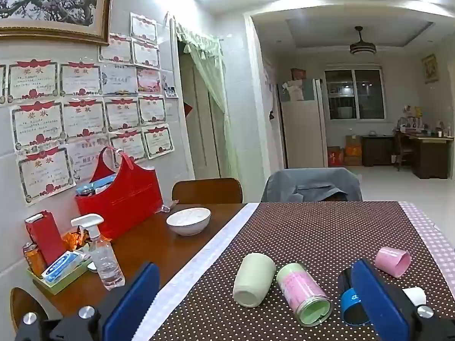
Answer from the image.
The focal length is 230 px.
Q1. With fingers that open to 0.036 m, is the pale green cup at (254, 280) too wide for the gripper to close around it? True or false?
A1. true

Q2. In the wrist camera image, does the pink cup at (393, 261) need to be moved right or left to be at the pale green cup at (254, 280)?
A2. left

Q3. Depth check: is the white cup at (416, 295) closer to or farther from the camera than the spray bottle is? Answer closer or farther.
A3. closer

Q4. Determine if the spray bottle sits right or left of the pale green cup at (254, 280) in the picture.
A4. left

